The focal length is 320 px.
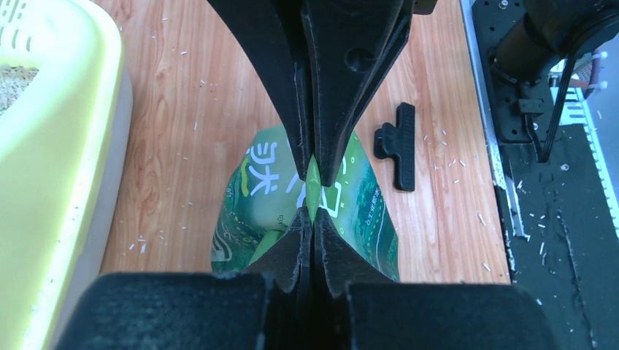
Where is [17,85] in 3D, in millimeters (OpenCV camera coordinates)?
(-318, -99, 334)

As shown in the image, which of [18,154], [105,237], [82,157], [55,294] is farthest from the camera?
[105,237]

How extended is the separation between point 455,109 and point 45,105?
1.240 feet

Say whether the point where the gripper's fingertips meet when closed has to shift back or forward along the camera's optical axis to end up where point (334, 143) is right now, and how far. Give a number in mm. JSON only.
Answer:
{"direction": "back", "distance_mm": 29}

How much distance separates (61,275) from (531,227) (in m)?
0.414

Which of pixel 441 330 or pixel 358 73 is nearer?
pixel 441 330

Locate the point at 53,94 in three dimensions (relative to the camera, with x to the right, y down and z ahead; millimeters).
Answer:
(-182, -58, 217)

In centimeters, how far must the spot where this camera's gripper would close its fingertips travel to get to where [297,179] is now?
2.6

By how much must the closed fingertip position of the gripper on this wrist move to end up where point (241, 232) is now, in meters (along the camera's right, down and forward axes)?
(-0.044, 0.016, 0.046)

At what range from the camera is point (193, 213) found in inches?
12.34

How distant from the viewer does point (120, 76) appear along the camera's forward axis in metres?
0.265

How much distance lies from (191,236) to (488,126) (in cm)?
34.3

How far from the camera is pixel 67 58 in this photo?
23.5 centimetres

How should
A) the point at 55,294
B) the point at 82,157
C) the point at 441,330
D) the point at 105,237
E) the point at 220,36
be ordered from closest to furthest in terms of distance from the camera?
the point at 441,330 → the point at 55,294 → the point at 82,157 → the point at 105,237 → the point at 220,36

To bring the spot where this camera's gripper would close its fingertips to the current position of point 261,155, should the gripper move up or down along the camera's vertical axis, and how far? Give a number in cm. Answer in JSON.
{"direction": "up", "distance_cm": 3.0}

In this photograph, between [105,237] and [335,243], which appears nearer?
[335,243]

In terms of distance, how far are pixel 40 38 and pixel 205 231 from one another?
0.211 m

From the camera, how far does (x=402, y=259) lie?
311 mm

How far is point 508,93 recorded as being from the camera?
362 millimetres

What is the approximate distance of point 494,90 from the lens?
1.190 ft

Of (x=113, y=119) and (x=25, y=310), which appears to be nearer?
(x=25, y=310)

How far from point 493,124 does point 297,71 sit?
337 millimetres

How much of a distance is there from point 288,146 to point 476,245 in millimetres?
242

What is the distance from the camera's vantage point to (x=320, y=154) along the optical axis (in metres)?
0.129

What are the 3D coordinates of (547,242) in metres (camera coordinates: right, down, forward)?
(0.238, 0.066, 0.320)

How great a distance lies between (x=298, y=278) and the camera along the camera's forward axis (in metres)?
0.073

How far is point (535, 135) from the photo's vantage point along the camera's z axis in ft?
1.124
